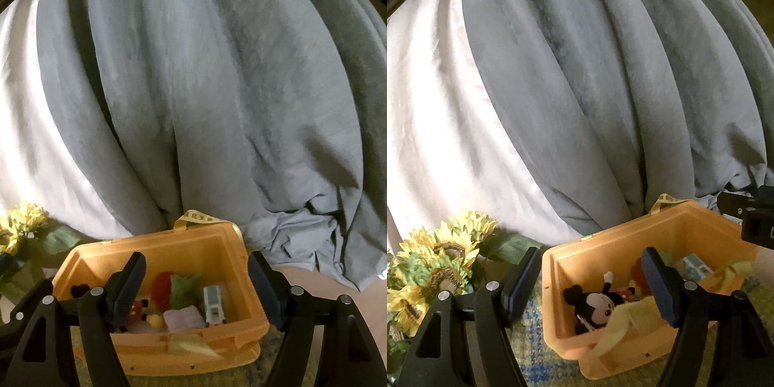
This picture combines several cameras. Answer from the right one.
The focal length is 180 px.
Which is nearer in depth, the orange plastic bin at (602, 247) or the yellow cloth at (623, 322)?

the yellow cloth

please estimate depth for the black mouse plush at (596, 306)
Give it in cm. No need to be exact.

21 cm

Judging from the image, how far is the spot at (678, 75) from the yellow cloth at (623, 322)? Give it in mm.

447 mm

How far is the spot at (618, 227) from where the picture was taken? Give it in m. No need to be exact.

0.31 m

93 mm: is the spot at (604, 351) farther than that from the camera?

yes

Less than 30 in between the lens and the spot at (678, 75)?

yes

